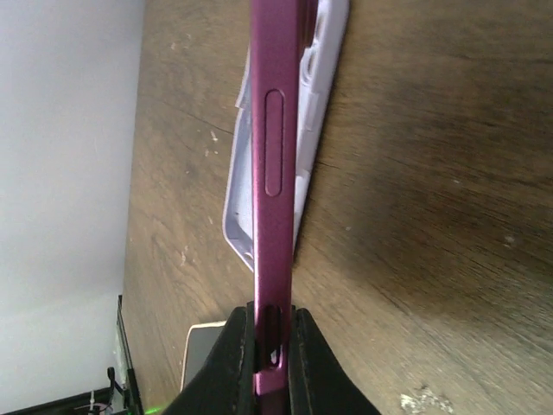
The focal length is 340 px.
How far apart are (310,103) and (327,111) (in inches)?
0.40

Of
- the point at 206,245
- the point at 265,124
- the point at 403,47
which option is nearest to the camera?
the point at 265,124

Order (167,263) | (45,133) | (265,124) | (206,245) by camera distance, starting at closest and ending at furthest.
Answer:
1. (265,124)
2. (206,245)
3. (167,263)
4. (45,133)

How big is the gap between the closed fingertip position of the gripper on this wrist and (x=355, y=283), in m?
0.062

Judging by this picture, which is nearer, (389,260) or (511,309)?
(511,309)

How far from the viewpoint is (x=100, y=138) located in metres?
0.642

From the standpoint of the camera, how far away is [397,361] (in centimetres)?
12.8

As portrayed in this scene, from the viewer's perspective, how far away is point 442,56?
0.113 m

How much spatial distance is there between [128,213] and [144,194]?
0.163 metres

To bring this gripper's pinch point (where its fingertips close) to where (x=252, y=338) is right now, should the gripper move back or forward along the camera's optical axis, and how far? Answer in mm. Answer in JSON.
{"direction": "back", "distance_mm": 21}

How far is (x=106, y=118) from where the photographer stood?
0.634 metres

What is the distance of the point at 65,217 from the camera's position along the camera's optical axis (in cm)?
66.3

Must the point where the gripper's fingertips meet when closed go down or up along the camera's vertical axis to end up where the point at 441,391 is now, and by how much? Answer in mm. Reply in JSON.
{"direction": "down", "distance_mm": 28}

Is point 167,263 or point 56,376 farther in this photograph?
point 56,376

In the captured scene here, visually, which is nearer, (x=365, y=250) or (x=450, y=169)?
(x=450, y=169)

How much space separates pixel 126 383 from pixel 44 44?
0.612 m

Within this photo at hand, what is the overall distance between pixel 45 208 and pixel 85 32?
1.085ft

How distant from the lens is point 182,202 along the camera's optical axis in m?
0.357

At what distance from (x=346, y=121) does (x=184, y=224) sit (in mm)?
245

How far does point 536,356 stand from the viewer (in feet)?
0.296

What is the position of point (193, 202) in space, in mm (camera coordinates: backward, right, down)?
(-330, -80, -5)

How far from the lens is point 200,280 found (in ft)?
1.024

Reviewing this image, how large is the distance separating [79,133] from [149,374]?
1.450ft

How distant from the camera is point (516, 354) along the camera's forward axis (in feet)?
0.309

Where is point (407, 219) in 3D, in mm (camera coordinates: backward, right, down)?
(-125, 49, 4)

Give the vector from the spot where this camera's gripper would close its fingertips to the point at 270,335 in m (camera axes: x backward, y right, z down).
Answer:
(0.023, -0.002, -0.007)

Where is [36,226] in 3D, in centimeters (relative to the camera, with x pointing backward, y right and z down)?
(-64.3, -45.9, 3.6)
